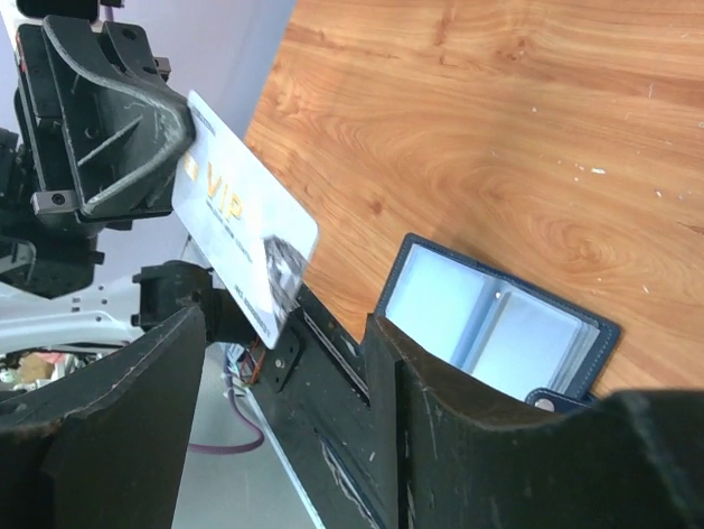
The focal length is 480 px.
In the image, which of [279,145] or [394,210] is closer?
[394,210]

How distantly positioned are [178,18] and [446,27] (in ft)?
1.33

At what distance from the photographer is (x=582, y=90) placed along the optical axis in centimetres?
33.0

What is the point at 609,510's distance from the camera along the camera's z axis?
1.41 inches

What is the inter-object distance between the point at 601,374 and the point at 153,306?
38.8cm

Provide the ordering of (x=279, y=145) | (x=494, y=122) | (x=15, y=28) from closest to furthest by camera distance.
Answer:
1. (x=15, y=28)
2. (x=494, y=122)
3. (x=279, y=145)

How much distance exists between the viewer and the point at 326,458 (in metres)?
0.45

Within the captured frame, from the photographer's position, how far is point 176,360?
0.350 ft

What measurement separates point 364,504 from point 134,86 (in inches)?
14.26

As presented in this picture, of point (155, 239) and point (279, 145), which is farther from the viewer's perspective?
point (155, 239)

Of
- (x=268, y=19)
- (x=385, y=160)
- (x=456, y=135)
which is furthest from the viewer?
(x=268, y=19)

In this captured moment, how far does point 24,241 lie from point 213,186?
0.22 metres

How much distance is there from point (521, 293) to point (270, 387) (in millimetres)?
319

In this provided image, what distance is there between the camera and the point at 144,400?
0.09 metres

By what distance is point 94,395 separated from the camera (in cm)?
7.9

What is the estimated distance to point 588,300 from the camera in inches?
11.97

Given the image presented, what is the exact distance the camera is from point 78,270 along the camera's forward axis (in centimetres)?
33.1

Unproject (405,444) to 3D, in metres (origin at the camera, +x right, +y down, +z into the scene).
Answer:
(0.009, 0.030, 0.082)

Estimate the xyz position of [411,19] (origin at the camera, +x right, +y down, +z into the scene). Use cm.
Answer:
(5.7, -23.9, 47.4)

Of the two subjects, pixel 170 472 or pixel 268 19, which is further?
pixel 268 19

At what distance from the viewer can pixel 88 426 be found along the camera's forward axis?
6.3cm

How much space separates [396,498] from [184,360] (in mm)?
57

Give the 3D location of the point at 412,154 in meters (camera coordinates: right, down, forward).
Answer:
(0.053, -0.099, 0.439)
